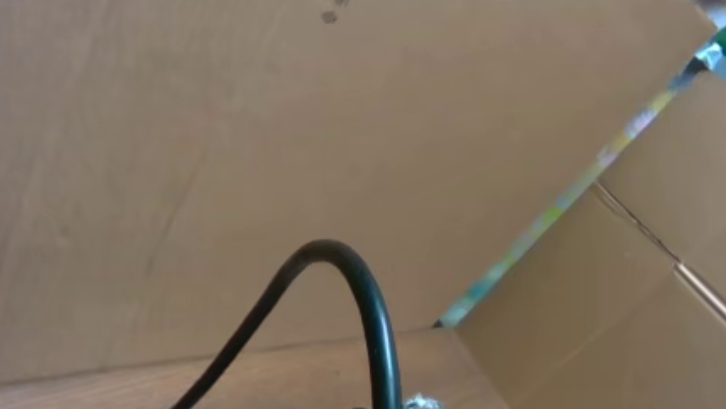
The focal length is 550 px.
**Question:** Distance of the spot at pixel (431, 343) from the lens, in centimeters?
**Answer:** It's about 113.1 centimeters away.

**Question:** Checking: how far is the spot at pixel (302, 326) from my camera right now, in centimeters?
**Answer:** It's roughly 88.7 centimeters from the lens.

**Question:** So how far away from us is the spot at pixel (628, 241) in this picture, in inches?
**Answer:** Roughly 37.9 inches from the viewpoint.

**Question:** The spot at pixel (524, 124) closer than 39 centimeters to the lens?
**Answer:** no

